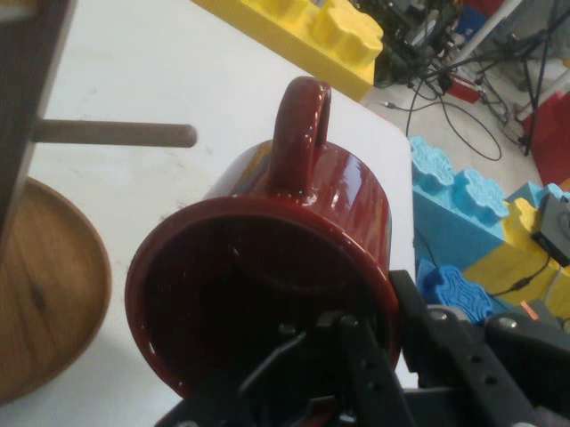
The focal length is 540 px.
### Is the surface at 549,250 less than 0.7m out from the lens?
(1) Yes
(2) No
2

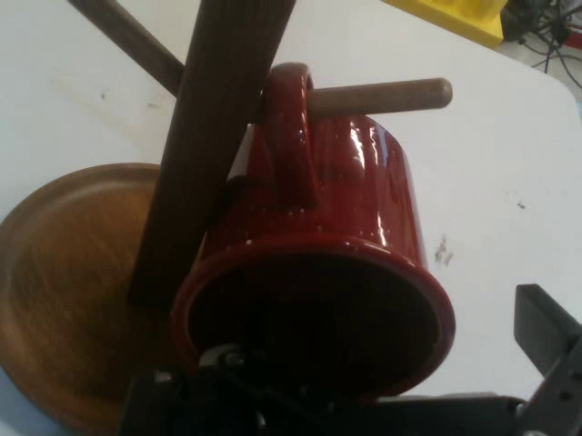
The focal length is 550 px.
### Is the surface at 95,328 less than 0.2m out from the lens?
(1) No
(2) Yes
1

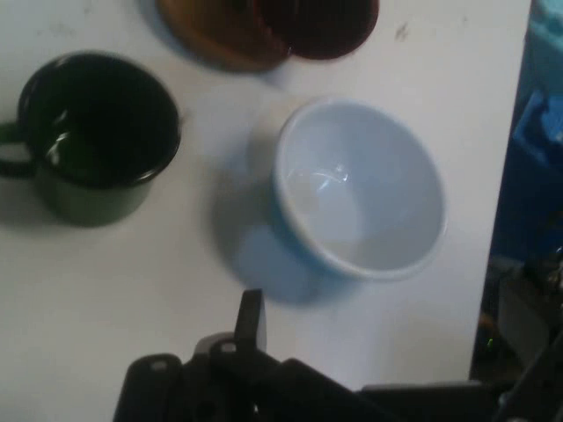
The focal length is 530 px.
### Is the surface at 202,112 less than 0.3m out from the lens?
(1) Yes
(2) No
2

